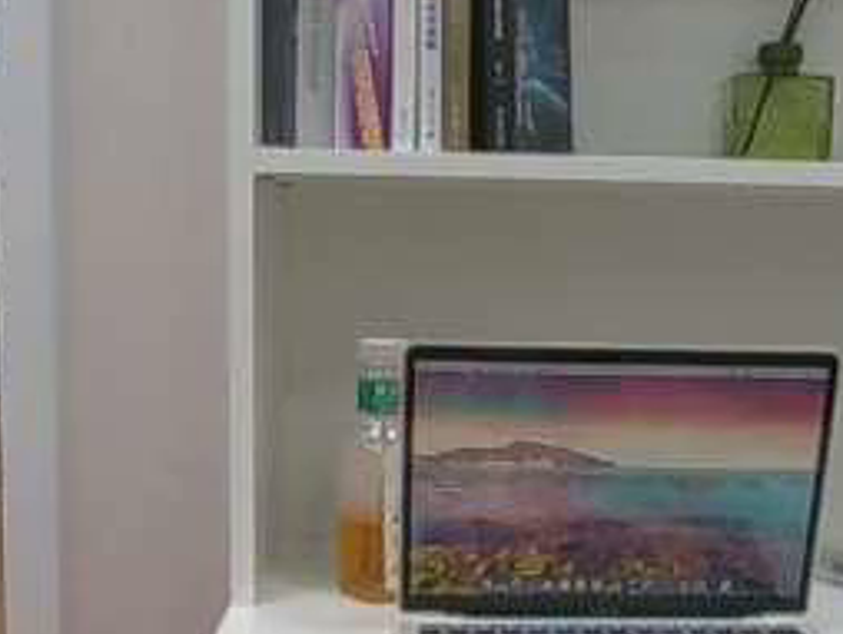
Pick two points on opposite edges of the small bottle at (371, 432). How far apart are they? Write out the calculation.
Real size ≈ 19.9 cm
Edge pixels: (364, 599), (375, 340)
Size in pixels = √((375 − 364)² + (599 − 340)²) = 259 px
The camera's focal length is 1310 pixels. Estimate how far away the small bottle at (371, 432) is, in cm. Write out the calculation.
Depth = focal length × real size ÷ size in pixels = 1310 × 19.9 ÷ 259 = 100.7 cm
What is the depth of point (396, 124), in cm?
100.9
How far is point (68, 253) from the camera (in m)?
1.190
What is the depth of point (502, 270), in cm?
119.7
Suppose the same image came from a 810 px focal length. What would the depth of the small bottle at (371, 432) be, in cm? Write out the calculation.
Depth = focal length × real size ÷ size in pixels = 810 × 19.9 ÷ 259 = 62.2 cm
